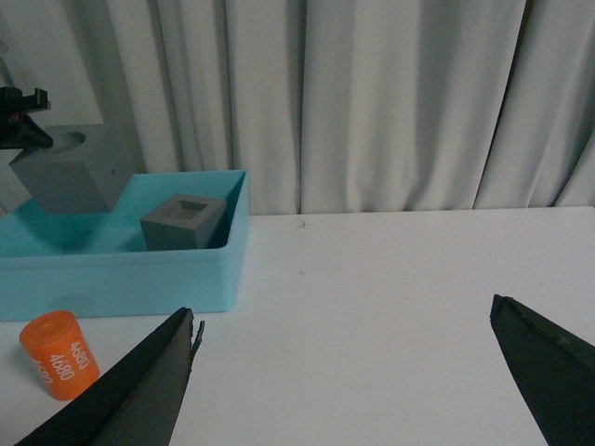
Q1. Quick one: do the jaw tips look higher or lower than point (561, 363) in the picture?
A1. higher

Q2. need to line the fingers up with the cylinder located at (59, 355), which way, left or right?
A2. left

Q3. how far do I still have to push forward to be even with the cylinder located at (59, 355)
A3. 0.16 metres

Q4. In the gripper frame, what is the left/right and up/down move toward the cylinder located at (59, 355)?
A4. 0.23 metres to the left / 0.20 metres down

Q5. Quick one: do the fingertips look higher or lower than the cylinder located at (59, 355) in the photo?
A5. higher

